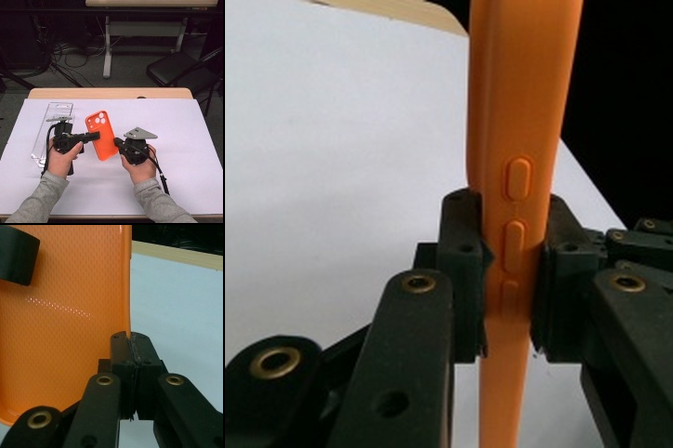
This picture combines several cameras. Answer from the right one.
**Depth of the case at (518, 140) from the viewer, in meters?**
It's 0.08 m away.

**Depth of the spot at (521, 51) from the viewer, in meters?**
It's 0.07 m away.

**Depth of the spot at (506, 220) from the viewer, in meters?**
It's 0.08 m away.

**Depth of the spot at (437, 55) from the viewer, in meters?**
It's 0.46 m away.

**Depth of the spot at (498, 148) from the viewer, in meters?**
It's 0.08 m away.

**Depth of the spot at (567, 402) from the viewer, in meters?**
It's 0.30 m away.

